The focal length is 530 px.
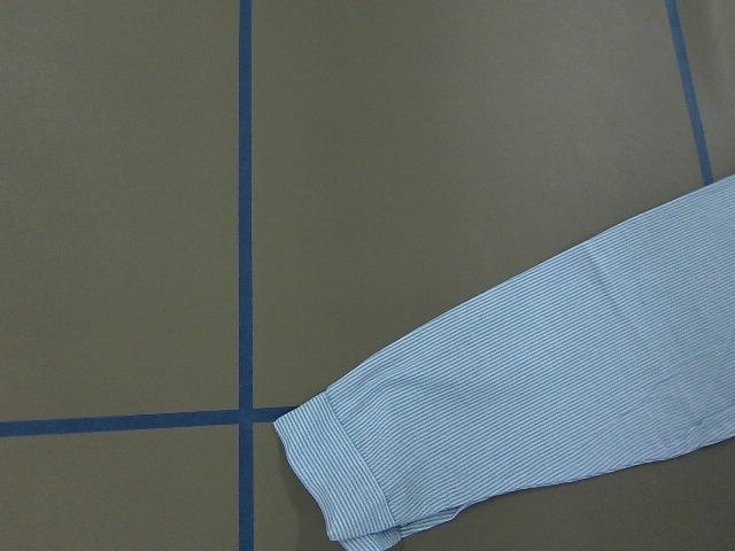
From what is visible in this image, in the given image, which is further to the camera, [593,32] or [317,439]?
[593,32]

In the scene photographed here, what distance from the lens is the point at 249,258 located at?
0.404m

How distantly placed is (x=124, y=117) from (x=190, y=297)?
0.154 m

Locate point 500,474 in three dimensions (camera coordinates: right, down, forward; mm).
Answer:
(96, 143, 389)

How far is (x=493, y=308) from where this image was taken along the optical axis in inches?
16.48

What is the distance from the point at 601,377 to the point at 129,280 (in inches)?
14.36

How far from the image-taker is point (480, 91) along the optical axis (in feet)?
1.515

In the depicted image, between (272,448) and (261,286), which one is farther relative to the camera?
(261,286)

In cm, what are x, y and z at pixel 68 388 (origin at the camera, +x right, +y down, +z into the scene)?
(-20.7, 7.6, 36.8)

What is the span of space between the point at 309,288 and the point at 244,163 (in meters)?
0.113

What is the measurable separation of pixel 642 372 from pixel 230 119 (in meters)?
0.384

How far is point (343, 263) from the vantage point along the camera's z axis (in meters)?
0.412

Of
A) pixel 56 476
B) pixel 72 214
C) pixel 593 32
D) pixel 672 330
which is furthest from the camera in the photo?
pixel 593 32

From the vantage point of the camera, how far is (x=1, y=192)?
392mm

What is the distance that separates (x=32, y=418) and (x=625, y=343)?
44.0 centimetres

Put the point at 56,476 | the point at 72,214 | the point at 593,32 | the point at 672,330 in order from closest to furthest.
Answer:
the point at 56,476 < the point at 72,214 < the point at 672,330 < the point at 593,32

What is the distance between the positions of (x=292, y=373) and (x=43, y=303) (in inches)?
7.20

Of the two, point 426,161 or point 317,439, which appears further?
point 426,161

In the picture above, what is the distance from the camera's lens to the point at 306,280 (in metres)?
0.406

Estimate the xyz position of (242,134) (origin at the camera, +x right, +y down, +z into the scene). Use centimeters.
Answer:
(-10.0, -11.5, 42.6)

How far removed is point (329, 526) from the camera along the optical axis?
34.5 centimetres

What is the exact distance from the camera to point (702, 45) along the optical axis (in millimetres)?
503

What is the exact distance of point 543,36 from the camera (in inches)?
19.00
